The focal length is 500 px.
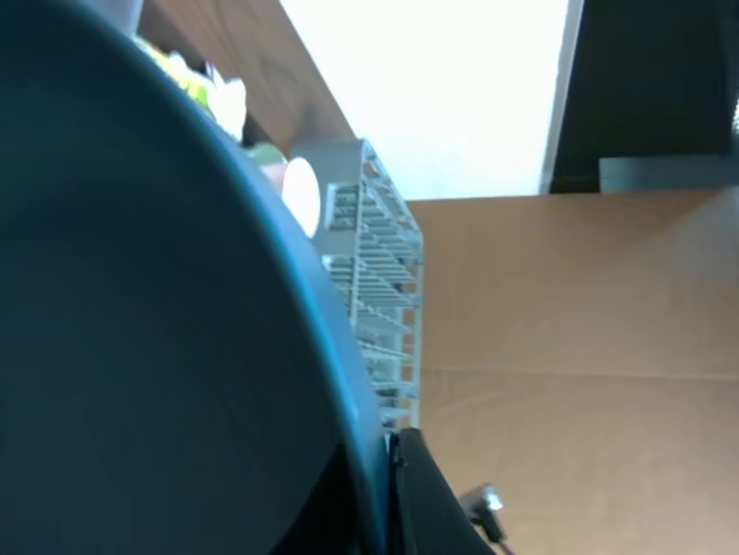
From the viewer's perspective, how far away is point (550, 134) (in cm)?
96.0

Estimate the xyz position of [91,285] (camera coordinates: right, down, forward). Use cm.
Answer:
(-7.3, 0.2, 13.1)

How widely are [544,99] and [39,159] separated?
88.9 centimetres

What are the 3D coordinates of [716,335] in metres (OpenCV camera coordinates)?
(0.730, 0.122, 1.033)

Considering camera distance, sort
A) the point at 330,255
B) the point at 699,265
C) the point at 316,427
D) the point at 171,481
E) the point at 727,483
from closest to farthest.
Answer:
the point at 316,427
the point at 171,481
the point at 330,255
the point at 727,483
the point at 699,265

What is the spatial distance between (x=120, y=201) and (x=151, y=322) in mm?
31

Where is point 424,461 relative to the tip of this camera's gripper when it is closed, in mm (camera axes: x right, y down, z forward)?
(8, -5, -18)

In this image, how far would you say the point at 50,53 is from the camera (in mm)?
101

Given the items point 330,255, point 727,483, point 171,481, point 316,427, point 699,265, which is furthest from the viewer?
point 699,265

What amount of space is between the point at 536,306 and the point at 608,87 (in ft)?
1.551

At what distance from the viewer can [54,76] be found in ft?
0.344

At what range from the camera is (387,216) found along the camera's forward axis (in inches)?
34.80

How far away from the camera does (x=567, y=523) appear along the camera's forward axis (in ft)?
3.345

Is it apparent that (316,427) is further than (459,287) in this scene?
No

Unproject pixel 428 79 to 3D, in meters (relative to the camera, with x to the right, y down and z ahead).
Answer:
(0.095, -0.317, 0.799)

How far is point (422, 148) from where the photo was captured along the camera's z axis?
3.313ft

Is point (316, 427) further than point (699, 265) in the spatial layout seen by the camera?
No

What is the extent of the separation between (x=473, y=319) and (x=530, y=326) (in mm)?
127

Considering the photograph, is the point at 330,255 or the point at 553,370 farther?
the point at 553,370

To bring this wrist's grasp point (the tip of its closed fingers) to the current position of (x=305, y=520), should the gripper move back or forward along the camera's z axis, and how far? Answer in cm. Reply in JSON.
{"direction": "back", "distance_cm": 3.4}

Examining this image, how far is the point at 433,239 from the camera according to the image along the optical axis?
1.211 m

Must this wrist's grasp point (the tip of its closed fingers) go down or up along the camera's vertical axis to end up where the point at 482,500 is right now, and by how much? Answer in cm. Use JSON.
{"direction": "down", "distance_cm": 20.8}

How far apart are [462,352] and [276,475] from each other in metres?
1.061

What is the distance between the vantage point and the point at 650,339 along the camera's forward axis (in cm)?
106.2

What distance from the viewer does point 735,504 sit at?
3.160 ft

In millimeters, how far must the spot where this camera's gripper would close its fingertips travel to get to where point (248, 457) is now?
38

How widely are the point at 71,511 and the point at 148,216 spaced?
0.087 meters
